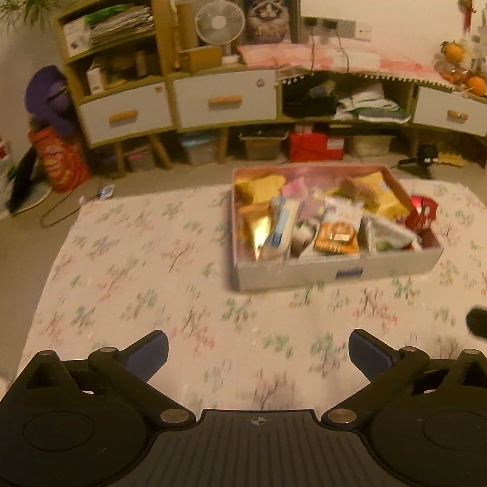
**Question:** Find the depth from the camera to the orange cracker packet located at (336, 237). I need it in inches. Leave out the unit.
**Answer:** 12

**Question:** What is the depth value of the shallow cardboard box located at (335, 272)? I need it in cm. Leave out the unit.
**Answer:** 31

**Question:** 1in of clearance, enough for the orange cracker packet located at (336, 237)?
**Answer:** no

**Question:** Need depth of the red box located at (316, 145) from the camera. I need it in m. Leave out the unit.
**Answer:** 1.06

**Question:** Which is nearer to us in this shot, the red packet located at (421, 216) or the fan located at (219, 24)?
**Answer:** red packet

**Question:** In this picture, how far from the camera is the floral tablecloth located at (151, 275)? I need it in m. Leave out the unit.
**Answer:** 0.35

